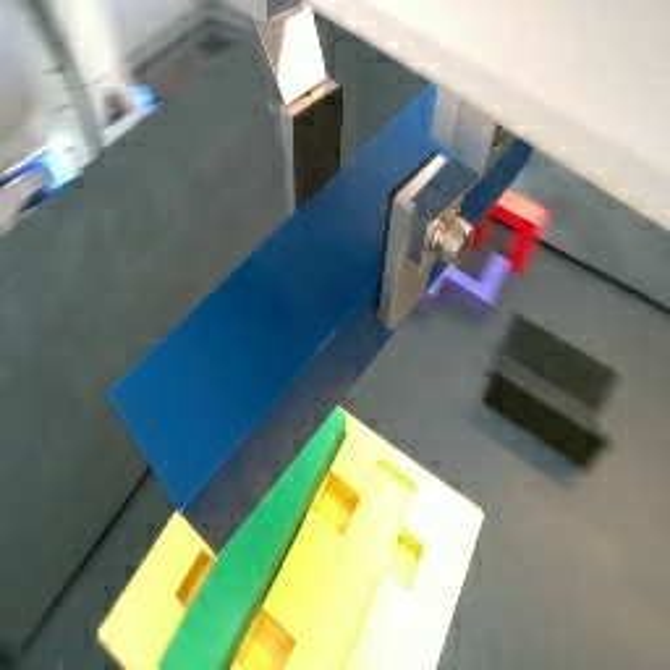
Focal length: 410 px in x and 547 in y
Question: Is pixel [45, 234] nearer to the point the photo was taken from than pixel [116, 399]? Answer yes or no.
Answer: No.

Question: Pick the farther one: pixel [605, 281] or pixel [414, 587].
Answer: Pixel [605, 281].

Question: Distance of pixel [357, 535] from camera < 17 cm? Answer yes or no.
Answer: No.

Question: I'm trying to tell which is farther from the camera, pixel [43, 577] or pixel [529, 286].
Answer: Pixel [529, 286].

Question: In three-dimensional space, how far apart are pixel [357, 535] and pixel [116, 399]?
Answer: ~27.2 cm.

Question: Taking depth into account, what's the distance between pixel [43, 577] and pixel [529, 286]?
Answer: ~59.8 cm.

